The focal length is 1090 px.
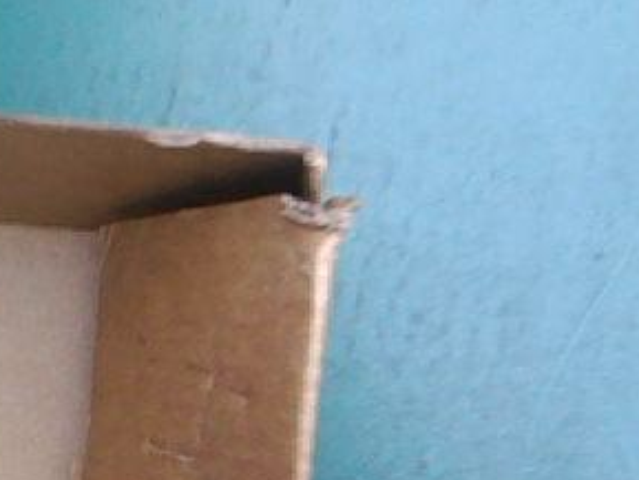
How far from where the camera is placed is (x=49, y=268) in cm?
29.5

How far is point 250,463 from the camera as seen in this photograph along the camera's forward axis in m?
0.206

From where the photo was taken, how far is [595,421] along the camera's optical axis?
0.301 m

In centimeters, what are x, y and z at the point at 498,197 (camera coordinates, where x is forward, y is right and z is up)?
(30.6, 4.9, 1.1)

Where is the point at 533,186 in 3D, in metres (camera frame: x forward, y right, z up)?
(0.307, 0.059, 0.014)

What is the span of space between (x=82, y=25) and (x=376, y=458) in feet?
0.475

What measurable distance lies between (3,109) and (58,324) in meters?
0.062

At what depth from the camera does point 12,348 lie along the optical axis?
293mm

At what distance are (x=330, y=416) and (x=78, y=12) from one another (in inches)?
5.20

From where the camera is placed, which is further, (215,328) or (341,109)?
(341,109)

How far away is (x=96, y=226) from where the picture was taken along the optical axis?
0.949 ft

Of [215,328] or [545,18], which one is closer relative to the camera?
[215,328]

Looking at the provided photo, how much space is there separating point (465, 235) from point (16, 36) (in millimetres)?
136

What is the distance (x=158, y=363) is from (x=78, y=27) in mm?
108

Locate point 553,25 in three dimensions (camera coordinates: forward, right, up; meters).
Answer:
(0.311, 0.064, 0.059)

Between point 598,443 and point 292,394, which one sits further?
point 598,443

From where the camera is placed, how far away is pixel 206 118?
0.303 metres

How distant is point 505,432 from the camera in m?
0.299

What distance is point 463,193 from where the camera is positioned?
12.02 inches

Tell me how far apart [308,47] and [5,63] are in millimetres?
84

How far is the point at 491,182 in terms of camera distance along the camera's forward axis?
0.306m
